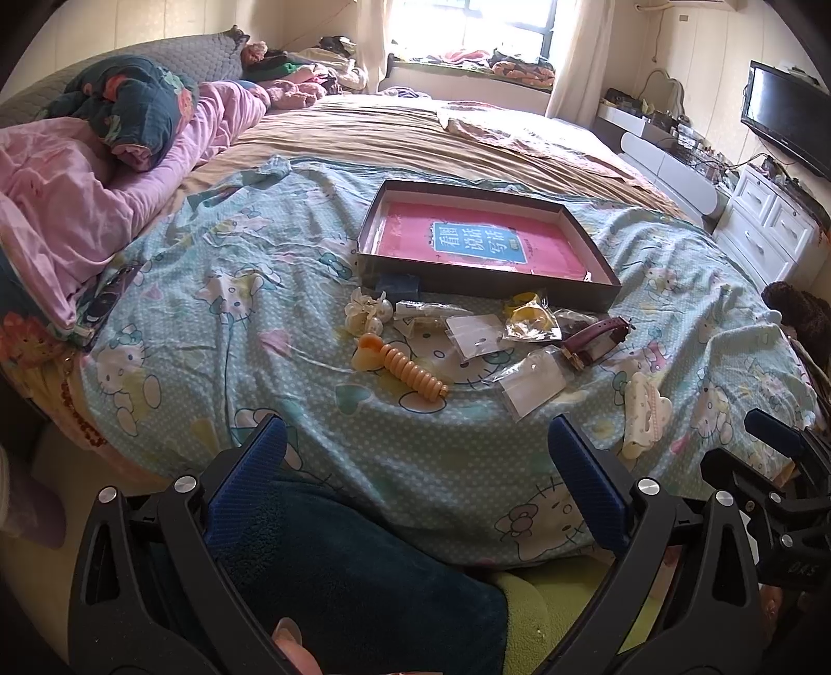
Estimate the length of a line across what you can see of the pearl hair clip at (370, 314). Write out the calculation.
Physical size ≈ 4.4 cm
Edges: (344, 309), (390, 319)
Apparent size = √((390 − 344)² + (319 − 309)²) = 47 px
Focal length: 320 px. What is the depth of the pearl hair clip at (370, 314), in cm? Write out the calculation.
Depth = focal length × physical size / apparent size = 320 × 4.4 / 47 = 30.0 cm
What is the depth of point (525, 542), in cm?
21.5
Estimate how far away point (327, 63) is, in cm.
162.9
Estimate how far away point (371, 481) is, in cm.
21.8
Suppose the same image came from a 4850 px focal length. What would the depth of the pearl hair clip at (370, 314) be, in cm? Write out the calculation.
Depth = focal length × physical size / apparent size = 4850 × 4.4 / 47 = 454.0 cm
